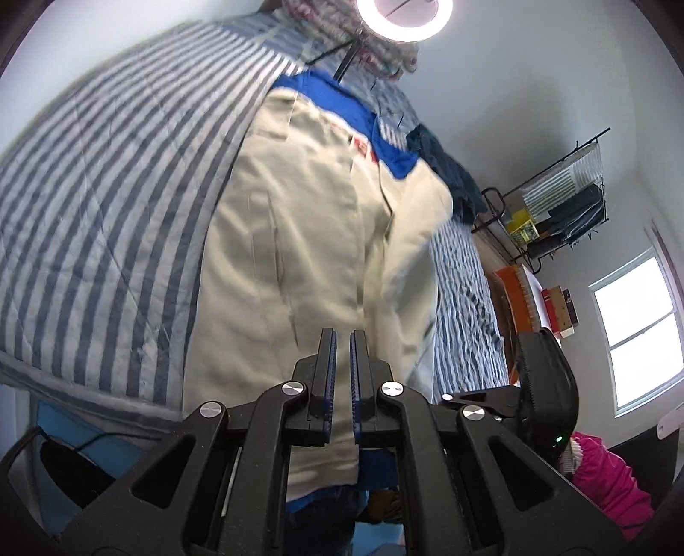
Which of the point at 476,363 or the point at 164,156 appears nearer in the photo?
the point at 164,156

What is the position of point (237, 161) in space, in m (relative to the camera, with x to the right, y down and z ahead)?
(-0.114, -0.118, 0.247)

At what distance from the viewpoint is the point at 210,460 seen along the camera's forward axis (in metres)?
0.047

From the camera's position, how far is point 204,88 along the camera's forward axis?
284mm

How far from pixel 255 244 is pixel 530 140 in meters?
2.495

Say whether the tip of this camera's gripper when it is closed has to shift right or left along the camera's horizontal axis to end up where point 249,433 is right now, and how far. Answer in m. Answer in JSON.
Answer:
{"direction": "left", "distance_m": 0.025}

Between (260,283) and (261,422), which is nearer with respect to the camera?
(261,422)

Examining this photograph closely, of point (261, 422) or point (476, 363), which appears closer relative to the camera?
point (261, 422)

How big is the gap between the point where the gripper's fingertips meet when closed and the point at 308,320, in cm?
9.4

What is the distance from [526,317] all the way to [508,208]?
3.661 ft

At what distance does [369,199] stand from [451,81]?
171.7 centimetres

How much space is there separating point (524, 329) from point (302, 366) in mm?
2053

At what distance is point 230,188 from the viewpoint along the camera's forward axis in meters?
0.231

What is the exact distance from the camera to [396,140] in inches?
28.11

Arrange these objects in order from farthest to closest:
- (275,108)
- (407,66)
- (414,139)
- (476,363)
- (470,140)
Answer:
1. (470,140)
2. (407,66)
3. (414,139)
4. (476,363)
5. (275,108)

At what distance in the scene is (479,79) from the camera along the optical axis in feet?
4.251

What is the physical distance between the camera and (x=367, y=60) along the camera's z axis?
0.972m

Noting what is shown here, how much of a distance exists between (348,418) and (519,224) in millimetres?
2683

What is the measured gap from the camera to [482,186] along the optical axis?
7.154 ft

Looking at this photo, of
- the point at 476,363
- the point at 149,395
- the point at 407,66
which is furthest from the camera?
the point at 407,66

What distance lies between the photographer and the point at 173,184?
0.699 feet

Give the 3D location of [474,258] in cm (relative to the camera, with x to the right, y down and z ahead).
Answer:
(36.7, -4.0, 67.4)

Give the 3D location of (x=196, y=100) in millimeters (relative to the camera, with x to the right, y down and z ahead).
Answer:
(-207, -241, 267)

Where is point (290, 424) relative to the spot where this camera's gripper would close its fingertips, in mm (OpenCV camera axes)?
(-15, 9, -65)

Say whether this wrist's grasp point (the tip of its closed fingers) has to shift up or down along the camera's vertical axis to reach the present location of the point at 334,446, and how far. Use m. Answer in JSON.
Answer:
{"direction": "down", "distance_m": 0.107}

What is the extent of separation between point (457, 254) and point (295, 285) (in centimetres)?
50.0

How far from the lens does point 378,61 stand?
977 mm
